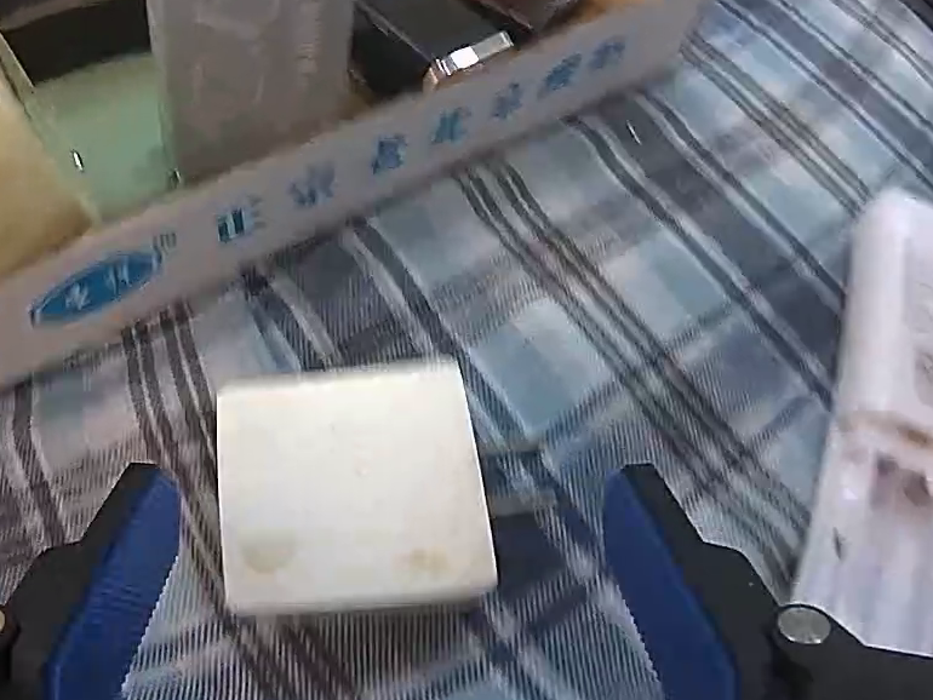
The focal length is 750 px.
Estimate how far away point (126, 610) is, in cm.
8.6
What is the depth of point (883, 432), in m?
0.140
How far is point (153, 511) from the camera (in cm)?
9.9
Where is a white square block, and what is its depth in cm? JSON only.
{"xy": [348, 480], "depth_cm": 13.2}
